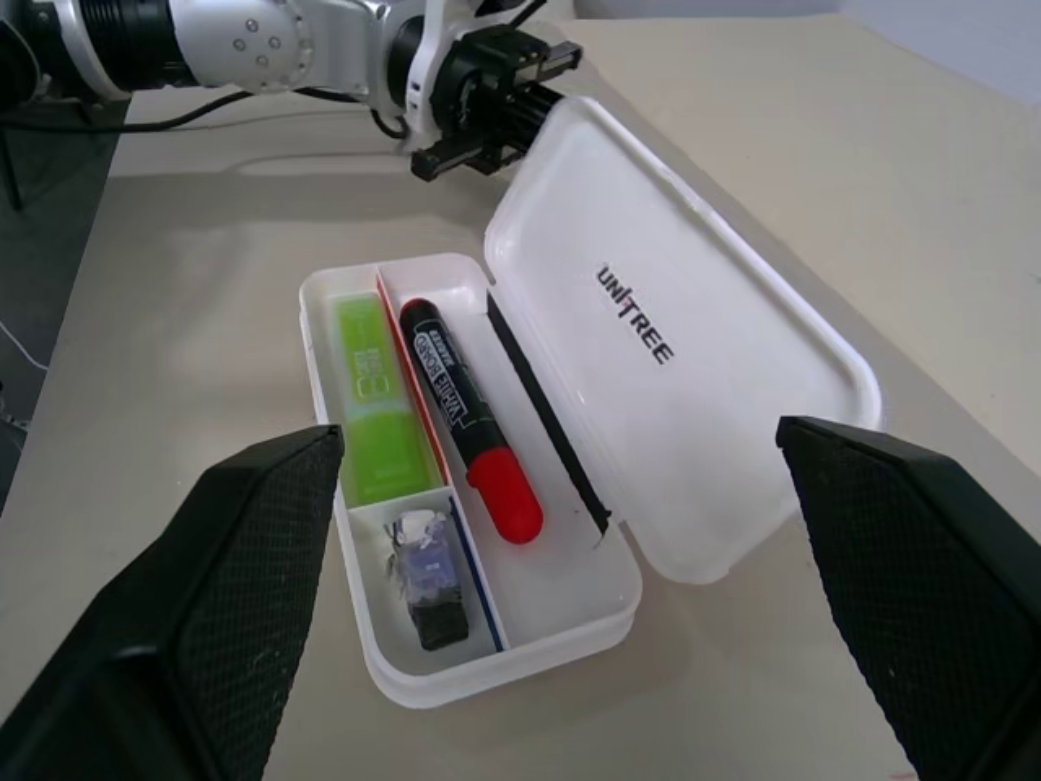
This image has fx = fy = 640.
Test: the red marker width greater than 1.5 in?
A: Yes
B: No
B

